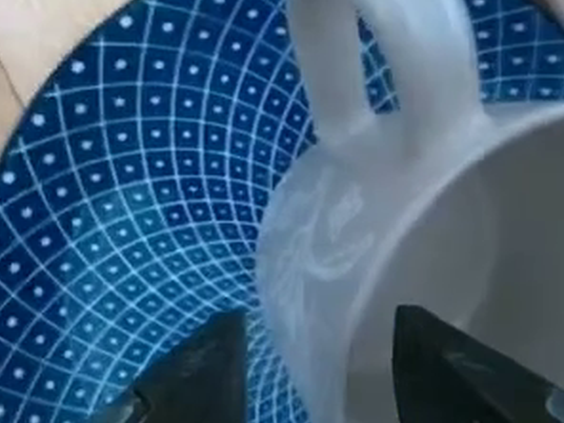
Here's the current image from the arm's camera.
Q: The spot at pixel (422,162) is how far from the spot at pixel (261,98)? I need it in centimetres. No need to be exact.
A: 8 centimetres
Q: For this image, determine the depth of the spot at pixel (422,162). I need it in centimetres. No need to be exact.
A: 12 centimetres
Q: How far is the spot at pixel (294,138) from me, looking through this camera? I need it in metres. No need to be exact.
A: 0.19 metres
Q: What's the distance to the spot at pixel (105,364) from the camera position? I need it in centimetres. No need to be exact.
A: 19 centimetres
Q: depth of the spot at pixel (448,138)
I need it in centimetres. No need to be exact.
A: 12 centimetres
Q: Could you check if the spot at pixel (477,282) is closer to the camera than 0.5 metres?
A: Yep
